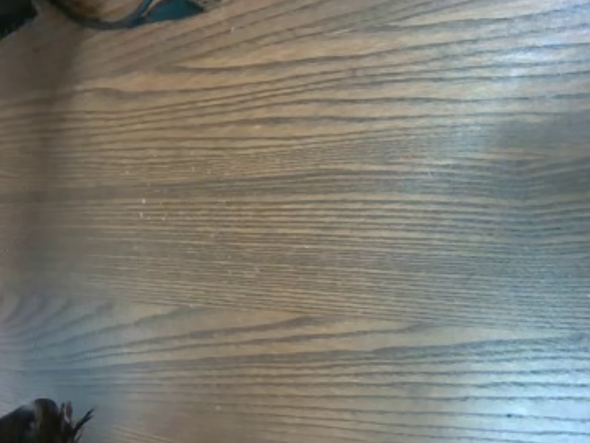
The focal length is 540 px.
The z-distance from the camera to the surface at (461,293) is 0.283 m.
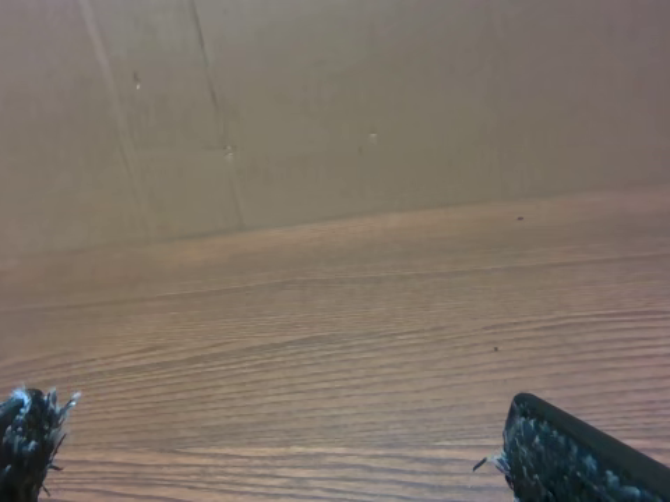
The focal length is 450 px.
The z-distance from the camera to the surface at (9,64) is 0.555 m.
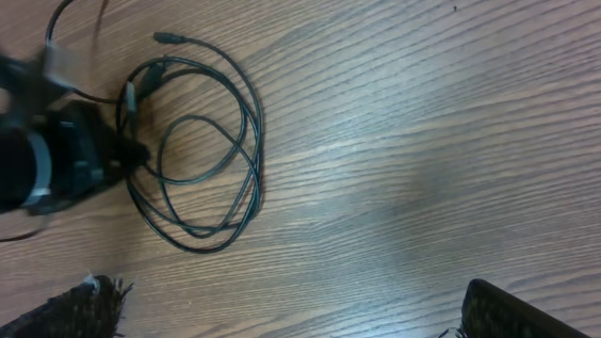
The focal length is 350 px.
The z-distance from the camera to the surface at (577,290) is 0.302 m.
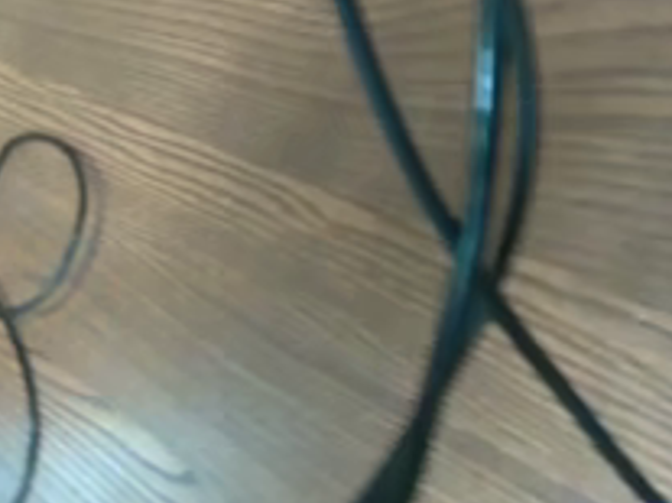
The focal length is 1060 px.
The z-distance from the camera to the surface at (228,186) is 0.543 m.
